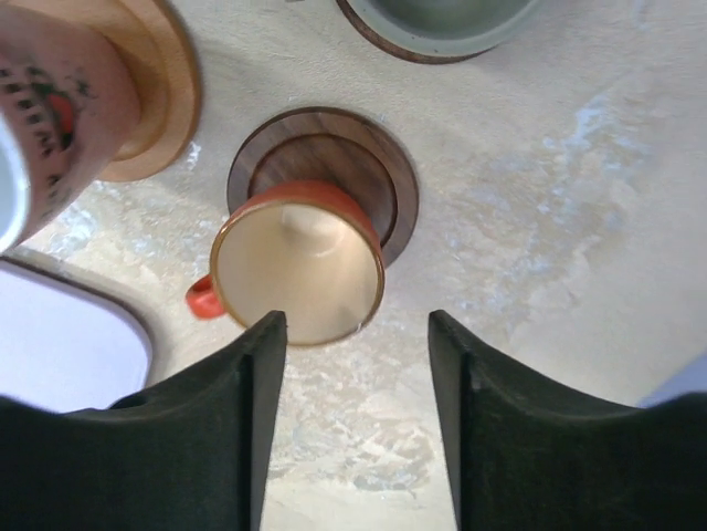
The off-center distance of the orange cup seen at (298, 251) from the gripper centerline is 2.8 centimetres left.
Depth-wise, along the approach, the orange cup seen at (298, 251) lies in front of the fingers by 5.6 centimetres.
